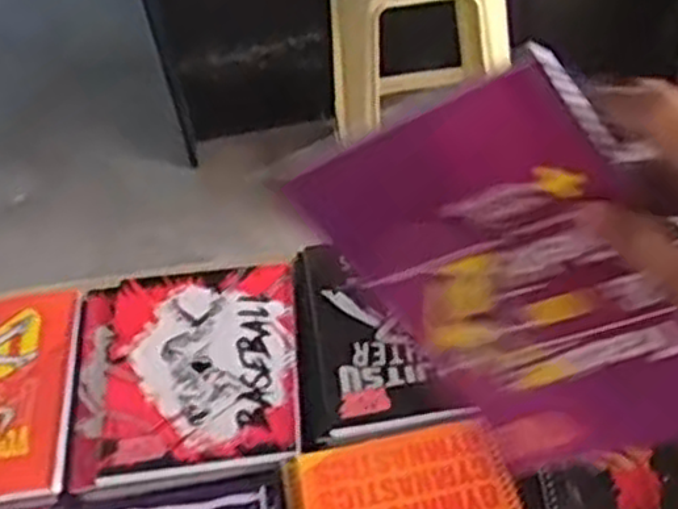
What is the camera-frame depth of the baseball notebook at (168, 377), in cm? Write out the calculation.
Edges: (76, 377), (298, 377)
True span across the line of sight ≈ 17.5 cm
Span in the image = 298 − 76 = 222 px
Focal length ≈ 890 px
Distance from the camera = focal length × true span ÷ span in the image = 890 × 17.5 ÷ 222 = 70.2 cm
